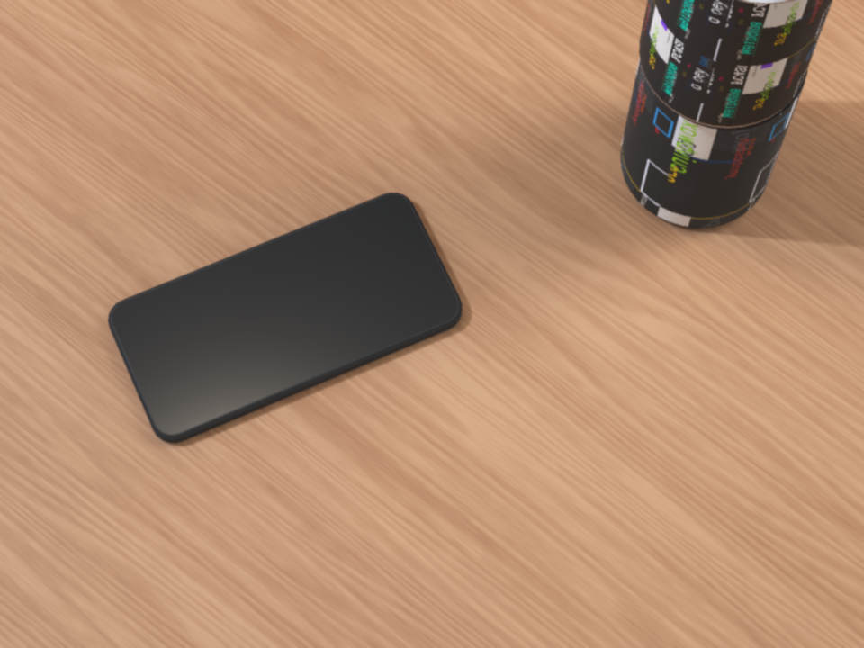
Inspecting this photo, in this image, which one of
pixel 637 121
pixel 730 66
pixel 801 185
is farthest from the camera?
pixel 801 185

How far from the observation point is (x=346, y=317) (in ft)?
3.08

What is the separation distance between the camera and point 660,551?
903mm

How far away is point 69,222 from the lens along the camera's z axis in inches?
37.95

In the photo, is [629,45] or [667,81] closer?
[667,81]

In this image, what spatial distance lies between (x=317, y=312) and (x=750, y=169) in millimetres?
213

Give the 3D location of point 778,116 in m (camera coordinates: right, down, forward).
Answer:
(0.152, -0.091, 0.871)

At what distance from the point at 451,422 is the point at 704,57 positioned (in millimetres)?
219

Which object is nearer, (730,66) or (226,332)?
(730,66)

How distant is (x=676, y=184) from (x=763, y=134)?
5.9cm

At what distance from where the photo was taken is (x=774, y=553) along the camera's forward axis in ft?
2.96

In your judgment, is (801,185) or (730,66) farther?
(801,185)

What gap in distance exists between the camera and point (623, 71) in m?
1.00

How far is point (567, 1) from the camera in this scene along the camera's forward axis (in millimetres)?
1014

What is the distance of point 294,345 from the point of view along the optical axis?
3.057 ft

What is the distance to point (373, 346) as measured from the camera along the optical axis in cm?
93.2

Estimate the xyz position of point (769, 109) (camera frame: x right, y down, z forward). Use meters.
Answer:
(0.145, -0.092, 0.851)

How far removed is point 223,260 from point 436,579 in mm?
185

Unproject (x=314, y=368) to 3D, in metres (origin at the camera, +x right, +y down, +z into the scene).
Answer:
(-0.055, 0.021, 0.927)

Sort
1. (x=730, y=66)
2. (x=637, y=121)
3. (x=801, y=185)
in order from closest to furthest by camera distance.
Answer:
(x=730, y=66) < (x=637, y=121) < (x=801, y=185)

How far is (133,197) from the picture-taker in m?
0.97

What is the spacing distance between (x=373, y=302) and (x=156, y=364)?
10.7 centimetres

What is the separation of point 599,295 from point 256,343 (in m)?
0.17
